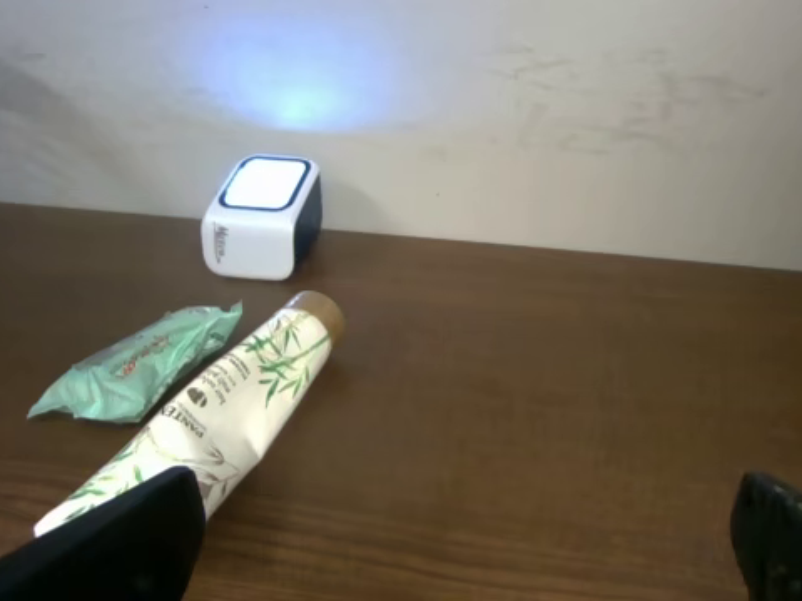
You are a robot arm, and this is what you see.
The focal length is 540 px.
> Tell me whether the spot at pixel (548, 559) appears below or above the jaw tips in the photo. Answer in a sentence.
In the photo, the spot at pixel (548, 559) is below the jaw tips.
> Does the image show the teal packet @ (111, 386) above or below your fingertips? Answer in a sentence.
In the image, the teal packet @ (111, 386) is above the fingertips.
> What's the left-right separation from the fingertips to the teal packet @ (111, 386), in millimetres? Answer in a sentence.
To line the gripper up with the teal packet @ (111, 386), it needs to move 214 millimetres left.
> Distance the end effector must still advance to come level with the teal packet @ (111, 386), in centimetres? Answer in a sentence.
Only counting the approach direction, the teal packet @ (111, 386) is forward of the fingertip plane by 19.9 centimetres.
